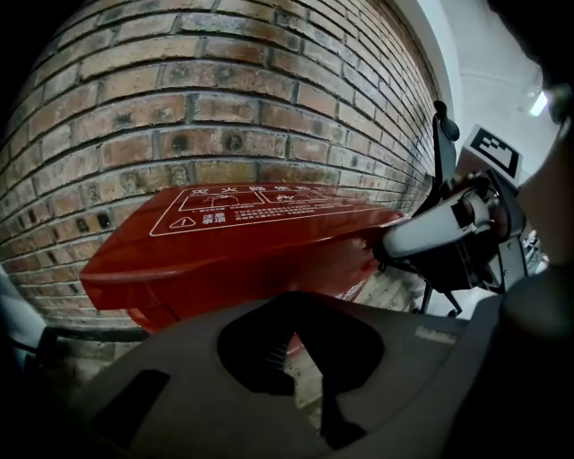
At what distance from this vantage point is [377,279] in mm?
775

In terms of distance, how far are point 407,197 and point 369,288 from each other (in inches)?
28.43

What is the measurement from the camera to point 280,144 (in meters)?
0.253

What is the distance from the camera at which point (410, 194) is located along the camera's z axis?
0.821m

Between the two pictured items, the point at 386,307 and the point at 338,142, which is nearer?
the point at 338,142

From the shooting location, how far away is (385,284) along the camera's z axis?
733mm

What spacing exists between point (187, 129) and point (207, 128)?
3.3 cm

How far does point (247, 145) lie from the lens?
224 mm

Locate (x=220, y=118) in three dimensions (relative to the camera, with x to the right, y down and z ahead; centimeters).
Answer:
(-11.9, -18.5, 17.8)

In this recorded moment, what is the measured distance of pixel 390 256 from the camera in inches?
4.10

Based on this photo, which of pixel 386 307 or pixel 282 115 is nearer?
pixel 282 115

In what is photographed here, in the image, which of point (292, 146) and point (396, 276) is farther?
point (396, 276)

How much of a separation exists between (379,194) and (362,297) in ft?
1.794

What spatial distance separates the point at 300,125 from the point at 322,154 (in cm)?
9.5

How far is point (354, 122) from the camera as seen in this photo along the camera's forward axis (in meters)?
0.304

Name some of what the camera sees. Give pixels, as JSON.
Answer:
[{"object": "lid", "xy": [233, 232]}]

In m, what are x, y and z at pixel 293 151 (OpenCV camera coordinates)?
(0.008, -0.168, 0.273)

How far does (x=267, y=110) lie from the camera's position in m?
0.206
